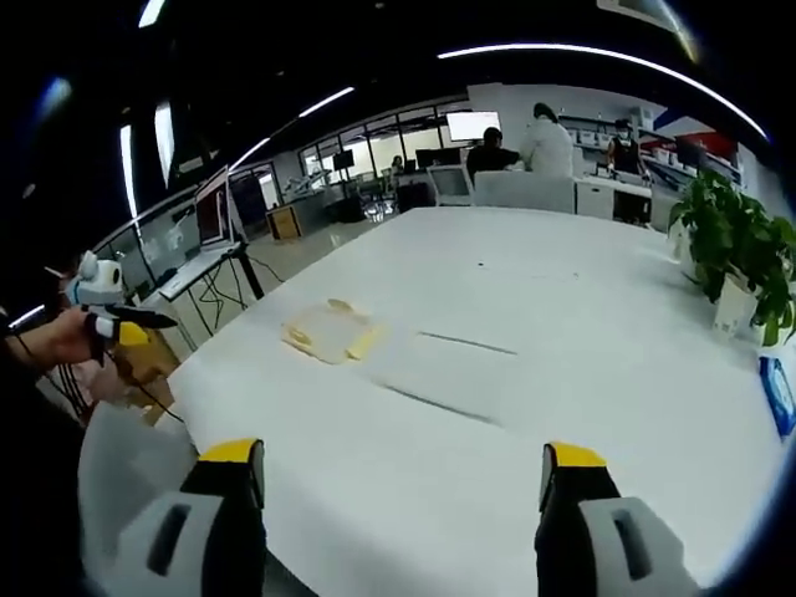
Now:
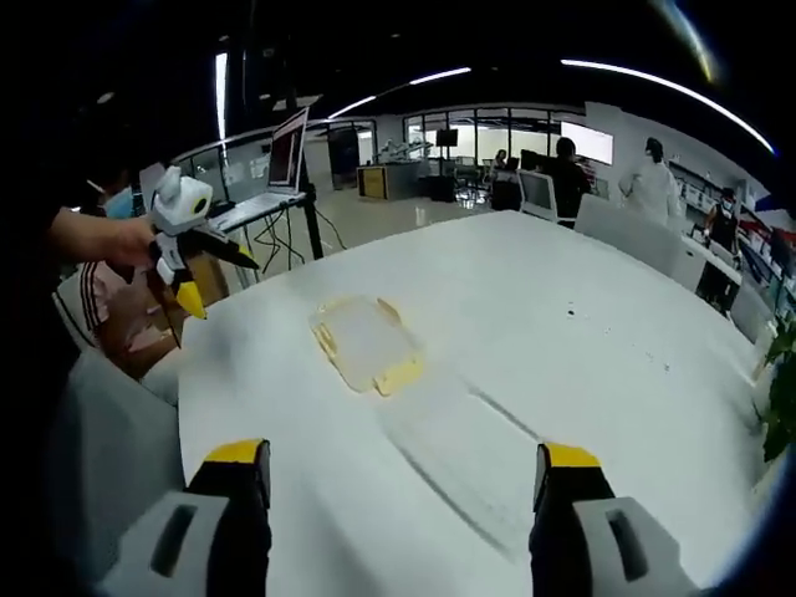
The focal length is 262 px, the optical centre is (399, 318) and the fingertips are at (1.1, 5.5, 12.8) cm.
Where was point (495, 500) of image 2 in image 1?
[472, 392]
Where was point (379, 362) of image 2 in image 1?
[347, 339]
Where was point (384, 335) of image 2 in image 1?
[341, 323]
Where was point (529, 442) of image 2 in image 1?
[484, 350]
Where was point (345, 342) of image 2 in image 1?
[314, 338]
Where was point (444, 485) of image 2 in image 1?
[428, 396]
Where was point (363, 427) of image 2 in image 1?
[350, 383]
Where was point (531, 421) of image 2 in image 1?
[480, 338]
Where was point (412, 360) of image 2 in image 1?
[369, 330]
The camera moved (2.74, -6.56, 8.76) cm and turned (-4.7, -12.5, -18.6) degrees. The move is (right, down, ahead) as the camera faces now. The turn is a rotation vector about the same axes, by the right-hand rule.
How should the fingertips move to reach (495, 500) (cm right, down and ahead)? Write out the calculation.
In image 1: (472, 392)
Lens distortion: too large to triangulate
Depth ≈ 17.5 cm
Right of the camera ≈ 8.3 cm
Down from the camera ≈ 15.7 cm
Offset = (right, down, depth) − fingertips = (8.3, 15.7, 17.5) − (1.1, 5.5, 12.8) = (7.2, 10.2, 4.7) cm
Would the fingertips close on that exact spot? no
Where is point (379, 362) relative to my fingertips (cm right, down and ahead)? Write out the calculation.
In image 1: (347, 339)
Lens distortion: small
Without the rotation = (347, 339) rotated by (4.7, 12.5, 18.6) degrees = (403, 309)
Shift in y = 309 − 362 = -53 px
Pixels from centre = 309 − 318 = -9 px
Depth = (focal length × move down − pixels from centre × move ahead) / shift = (262 × (-6.56) − (-9) × 8.76) / (-53) = (-1718.72 − (-78.84)) / (-53) = -1639.88 / (-53) = 30.9 cm
Right of the camera = (x − centre x) × depth / focal length = (379 − 399) × 30.9 / 262 = -2.4 cm
Down from the camera = (y − centre y) × depth / focal length = (362 − 318) × 30.9 / 262 = 5.2 cm
Offset = (right, down, depth) − fingertips = (-2.4, 5.2, 30.9) − (1.1, 5.5, 12.8) = (-3.5, -0.3, 18.1) cm
Would the fingertips close on that exact spot? no
